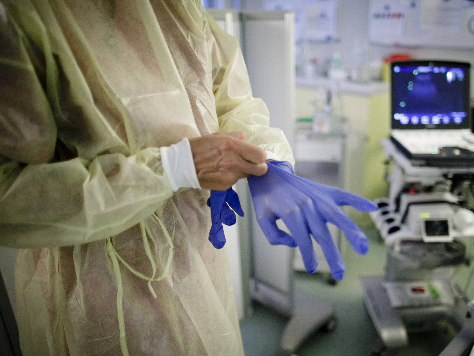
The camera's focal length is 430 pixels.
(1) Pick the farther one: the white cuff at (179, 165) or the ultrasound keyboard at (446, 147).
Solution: The ultrasound keyboard.
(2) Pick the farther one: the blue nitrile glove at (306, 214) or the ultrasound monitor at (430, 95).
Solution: The ultrasound monitor.
